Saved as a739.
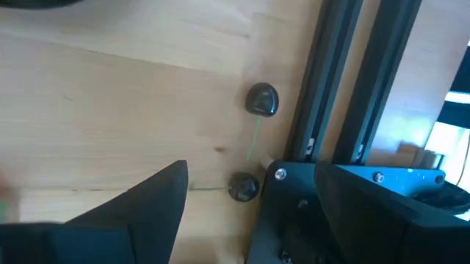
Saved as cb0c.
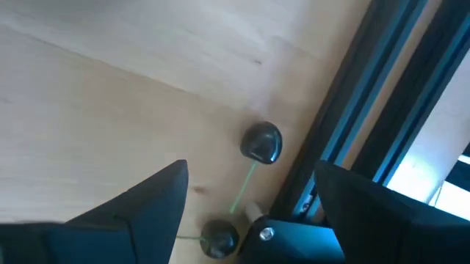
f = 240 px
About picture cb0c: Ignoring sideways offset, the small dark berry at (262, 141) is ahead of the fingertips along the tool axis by 2.9 centimeters.
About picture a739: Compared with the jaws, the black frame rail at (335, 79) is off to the right.
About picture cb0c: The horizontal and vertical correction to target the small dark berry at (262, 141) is 0.5 centimeters right and 0.3 centimeters up.
